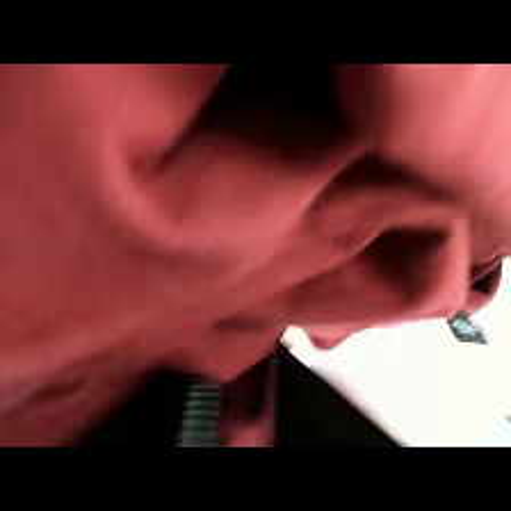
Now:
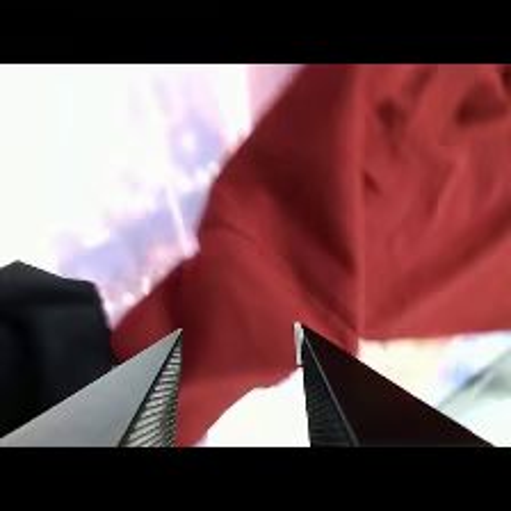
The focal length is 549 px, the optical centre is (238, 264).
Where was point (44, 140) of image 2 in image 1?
out of view
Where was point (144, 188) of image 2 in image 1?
out of view
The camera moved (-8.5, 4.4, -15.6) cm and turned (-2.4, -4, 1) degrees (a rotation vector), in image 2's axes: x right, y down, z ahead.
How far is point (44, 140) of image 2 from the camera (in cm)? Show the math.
In image 1: out of view, so can't triangulate
Depth by eye ≈ 24.0 cm
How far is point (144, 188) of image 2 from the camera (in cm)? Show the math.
In image 1: out of view, so can't triangulate
Depth by eye ≈ 26.9 cm
